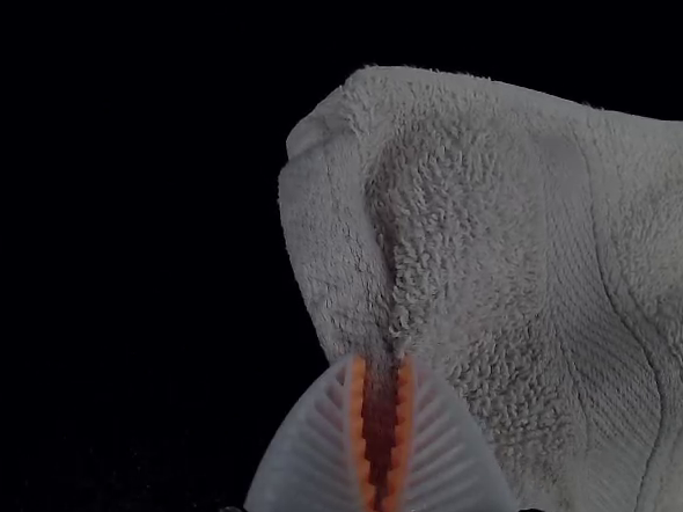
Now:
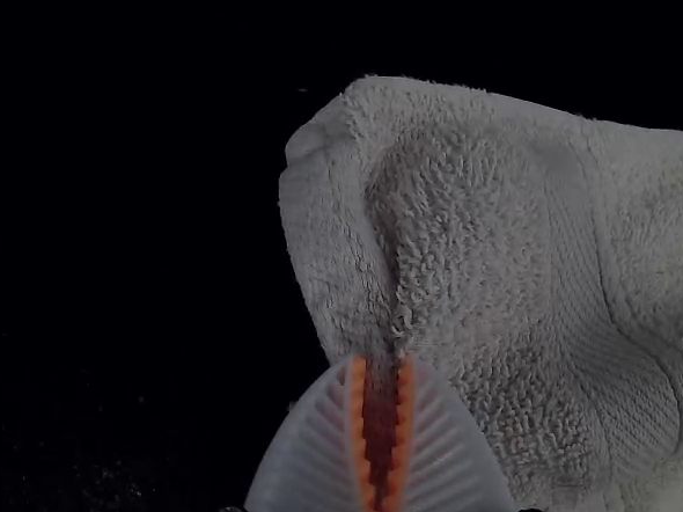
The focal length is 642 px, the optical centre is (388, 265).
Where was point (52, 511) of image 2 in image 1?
out of view
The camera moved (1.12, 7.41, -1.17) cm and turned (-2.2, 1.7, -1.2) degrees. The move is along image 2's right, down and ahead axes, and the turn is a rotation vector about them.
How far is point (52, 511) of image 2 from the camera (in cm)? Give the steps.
Match in image 1: out of view, so can't triangulate
Depth by eye ≈ 15.5 cm
